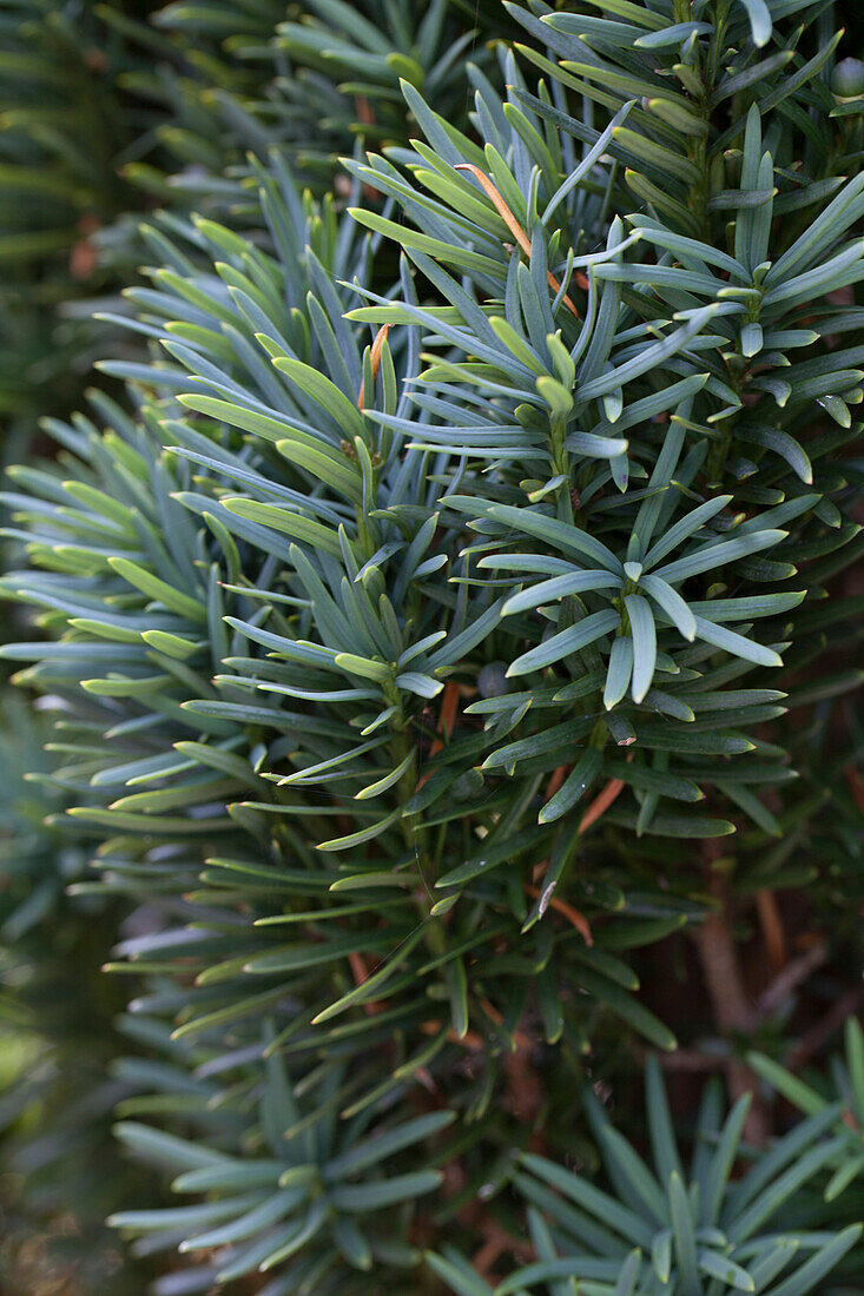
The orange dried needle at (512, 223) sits 0.22 meters from the camera.
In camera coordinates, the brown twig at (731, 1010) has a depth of 0.31 meters.
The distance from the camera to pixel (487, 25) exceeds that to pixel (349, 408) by 0.06 meters.
